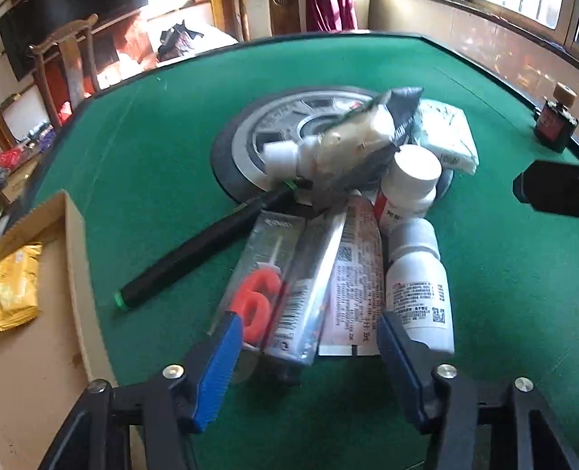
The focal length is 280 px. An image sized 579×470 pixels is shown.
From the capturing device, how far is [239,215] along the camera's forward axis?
0.181 metres

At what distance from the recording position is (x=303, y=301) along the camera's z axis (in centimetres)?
13.1

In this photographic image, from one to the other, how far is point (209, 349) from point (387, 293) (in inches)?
3.54

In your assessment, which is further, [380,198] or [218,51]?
[218,51]

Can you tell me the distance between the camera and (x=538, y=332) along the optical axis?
11.9 centimetres

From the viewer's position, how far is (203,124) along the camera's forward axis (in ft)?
0.939

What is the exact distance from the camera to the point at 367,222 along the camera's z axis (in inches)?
6.36

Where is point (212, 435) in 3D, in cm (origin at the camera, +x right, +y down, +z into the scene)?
(-4.2, 10.3, 11.2)

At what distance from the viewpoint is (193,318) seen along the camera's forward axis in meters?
0.154

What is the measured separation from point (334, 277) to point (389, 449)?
0.320 ft

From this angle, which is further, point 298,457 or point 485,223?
point 485,223

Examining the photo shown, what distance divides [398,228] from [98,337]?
0.198m

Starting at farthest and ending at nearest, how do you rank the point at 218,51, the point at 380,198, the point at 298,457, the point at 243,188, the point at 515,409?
1. the point at 218,51
2. the point at 243,188
3. the point at 380,198
4. the point at 298,457
5. the point at 515,409

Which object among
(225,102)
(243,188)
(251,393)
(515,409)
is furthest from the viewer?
(225,102)

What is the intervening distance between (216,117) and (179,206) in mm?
138

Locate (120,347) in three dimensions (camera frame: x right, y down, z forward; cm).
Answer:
(-11.0, 7.0, 14.3)

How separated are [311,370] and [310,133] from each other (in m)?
0.204

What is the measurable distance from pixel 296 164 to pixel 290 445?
0.173 meters

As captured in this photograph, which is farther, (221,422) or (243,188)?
(243,188)

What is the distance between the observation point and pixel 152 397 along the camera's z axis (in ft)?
0.198

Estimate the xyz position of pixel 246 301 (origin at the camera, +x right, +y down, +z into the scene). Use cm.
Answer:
(-2.3, 3.6, 14.5)

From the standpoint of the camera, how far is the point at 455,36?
996mm

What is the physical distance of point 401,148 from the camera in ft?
0.465
